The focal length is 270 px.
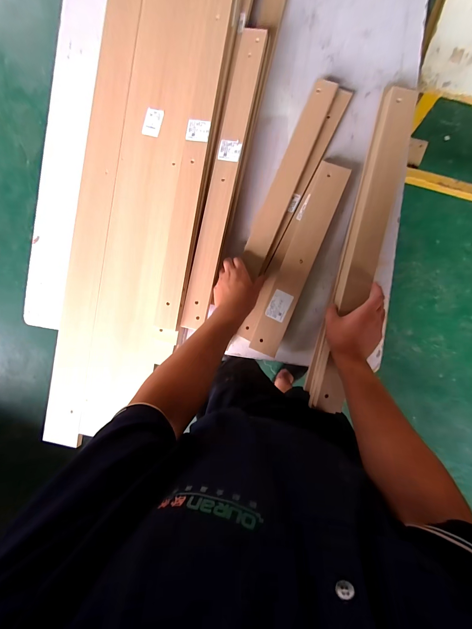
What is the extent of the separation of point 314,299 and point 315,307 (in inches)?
0.68

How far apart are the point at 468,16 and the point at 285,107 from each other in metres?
0.435

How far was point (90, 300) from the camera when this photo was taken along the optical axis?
2.044 ft

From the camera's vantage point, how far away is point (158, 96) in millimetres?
604

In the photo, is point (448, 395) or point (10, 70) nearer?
point (448, 395)

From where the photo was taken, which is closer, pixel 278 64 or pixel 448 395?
pixel 278 64

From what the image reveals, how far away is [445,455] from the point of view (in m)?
1.115

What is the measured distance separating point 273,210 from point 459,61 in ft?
1.764

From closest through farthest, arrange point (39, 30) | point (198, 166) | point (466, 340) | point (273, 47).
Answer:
point (198, 166), point (273, 47), point (466, 340), point (39, 30)

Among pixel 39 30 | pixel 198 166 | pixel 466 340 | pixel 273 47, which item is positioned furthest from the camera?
pixel 39 30

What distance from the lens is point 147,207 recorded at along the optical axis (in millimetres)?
611

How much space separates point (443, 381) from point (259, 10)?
1.353m

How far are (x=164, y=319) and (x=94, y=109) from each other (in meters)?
0.535

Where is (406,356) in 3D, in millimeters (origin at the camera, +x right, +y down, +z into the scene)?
(752, 186, 1181)

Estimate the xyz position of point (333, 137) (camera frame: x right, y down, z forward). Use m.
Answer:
(0.211, -0.384, 0.582)

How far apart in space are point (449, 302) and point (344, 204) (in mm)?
897

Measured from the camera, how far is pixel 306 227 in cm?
55.5

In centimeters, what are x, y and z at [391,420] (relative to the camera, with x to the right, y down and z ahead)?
(21.8, 14.9, 37.3)

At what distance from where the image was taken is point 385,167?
45.9 cm

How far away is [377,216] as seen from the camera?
474 millimetres

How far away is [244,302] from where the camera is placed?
48.8 centimetres

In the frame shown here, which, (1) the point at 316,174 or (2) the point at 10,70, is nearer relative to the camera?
(1) the point at 316,174

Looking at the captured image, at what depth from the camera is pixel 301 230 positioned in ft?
1.829
